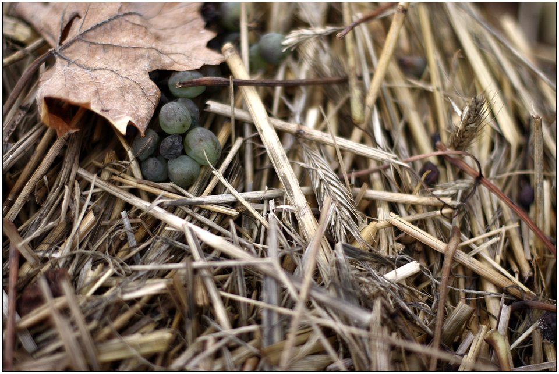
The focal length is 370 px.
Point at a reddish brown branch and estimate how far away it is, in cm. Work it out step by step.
Pixel: (498, 195)
Edges: (437, 142), (556, 254)
Size in pixels = sqrt((556 - 437)**2 + (254 - 142)**2) = 163 px
Actual size ~ 5.9 cm
Depth = focal length * actual size / size in pixels = 370 * 5.9 / 163 = 13.4 cm
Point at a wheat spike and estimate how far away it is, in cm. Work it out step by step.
Pixel: (335, 193)
Edges: (304, 144), (356, 239)
Size in pixels = sqrt((356 - 304)**2 + (239 - 144)**2) = 108 px
Actual size ~ 3.7 cm
Depth = focal length * actual size / size in pixels = 370 * 3.7 / 108 = 12.7 cm
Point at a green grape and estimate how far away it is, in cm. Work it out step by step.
Pixel: (202, 145)
Edges: (187, 132), (217, 159)
Size in pixels = sqrt((217 - 187)**2 + (159 - 132)**2) = 40 px
Actual size ~ 1.4 cm
Depth = focal length * actual size / size in pixels = 370 * 1.4 / 40 = 12.9 cm
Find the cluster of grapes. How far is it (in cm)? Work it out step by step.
Pixel: (177, 138)
Edges: (170, 180), (193, 71)
Size in pixels = sqrt((193 - 170)**2 + (180 - 71)**2) = 111 px
Actual size ~ 3.7 cm
Depth = focal length * actual size / size in pixels = 370 * 3.7 / 111 = 12.3 cm
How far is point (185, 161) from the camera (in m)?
0.122
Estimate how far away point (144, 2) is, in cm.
14.1
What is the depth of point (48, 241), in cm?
11.9
